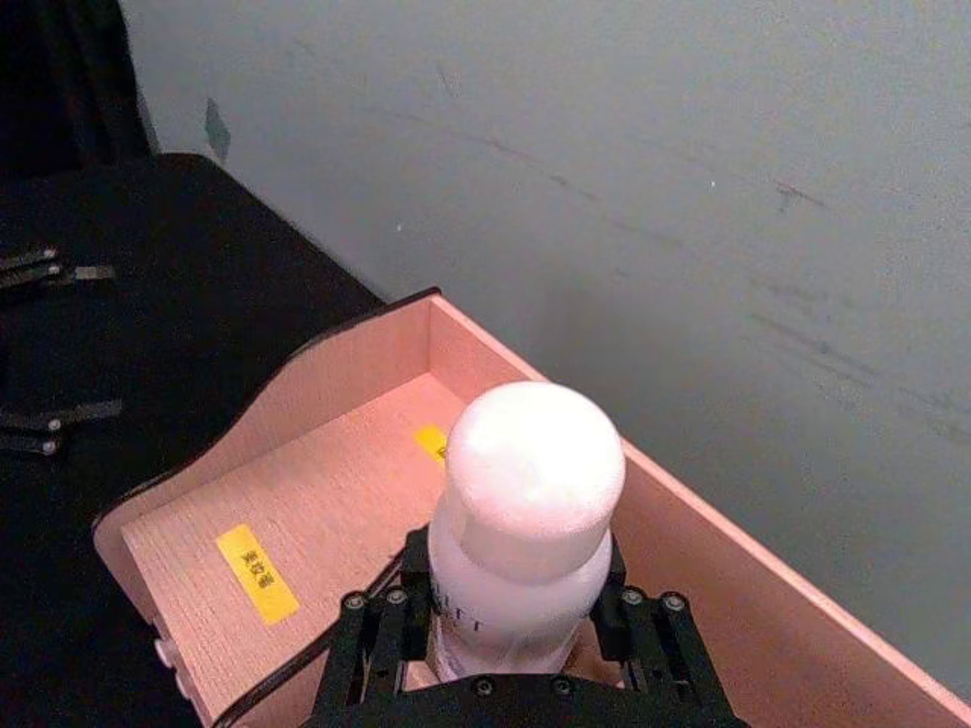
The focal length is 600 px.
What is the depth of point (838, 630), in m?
0.198
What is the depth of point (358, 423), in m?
0.315
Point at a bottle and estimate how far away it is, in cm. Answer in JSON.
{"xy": [534, 455], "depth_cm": 11.2}
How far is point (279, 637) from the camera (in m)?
0.230
